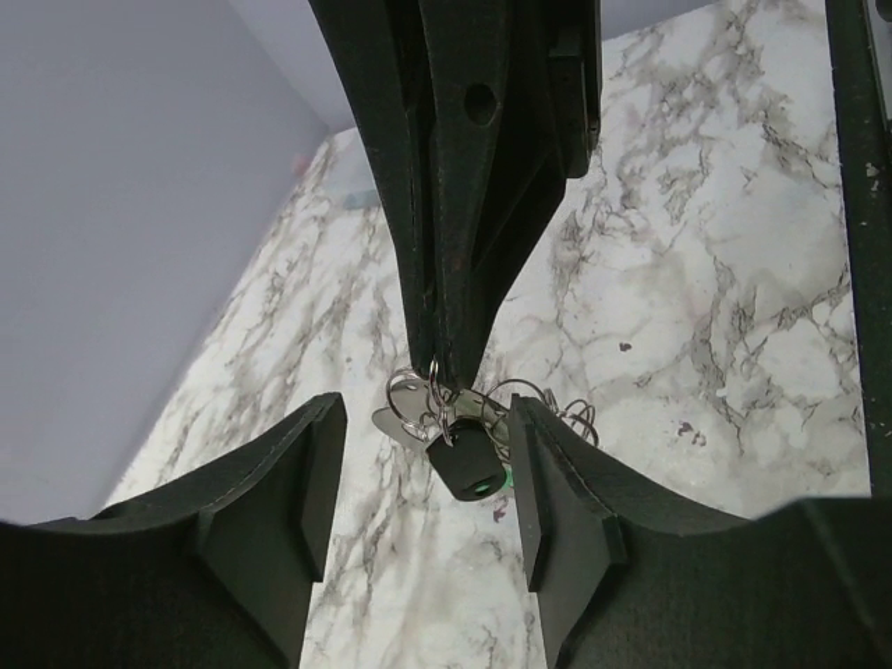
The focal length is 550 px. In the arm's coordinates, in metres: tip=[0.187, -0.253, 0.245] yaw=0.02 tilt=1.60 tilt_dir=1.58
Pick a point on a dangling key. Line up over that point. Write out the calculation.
Dangling key: at (468, 466)
Spot straight below the gripper: (648, 617)
Error right in the image ≈ -0.012 m
Error up in the image ≈ 0.009 m
Image right, in the arm's axes = (cos(yaw), sin(yaw)) = (cos(0.02), sin(0.02)) = (1.000, 0.020)
Image up, in the arm's axes = (-sin(yaw), cos(yaw)) = (-0.020, 1.000)
Move = error right · image right + error up · image up = -0.012 · (1.000, 0.020) + 0.009 · (-0.020, 1.000) = (-0.012, 0.009) m
New position = tip + move = (0.187, -0.253) + (-0.012, 0.009) = (0.175, -0.244) m
Length of the move = √((-0.012)² + 0.009²) = 0.015 m
Already lined up (within 0.02 m)? 0.015 < 0.02, so yes
